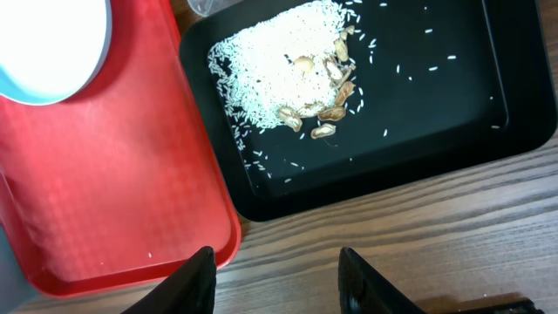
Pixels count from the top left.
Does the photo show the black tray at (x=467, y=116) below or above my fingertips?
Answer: above
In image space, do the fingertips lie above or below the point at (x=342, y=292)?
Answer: above
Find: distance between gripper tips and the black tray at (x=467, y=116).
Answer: around 24.6 centimetres
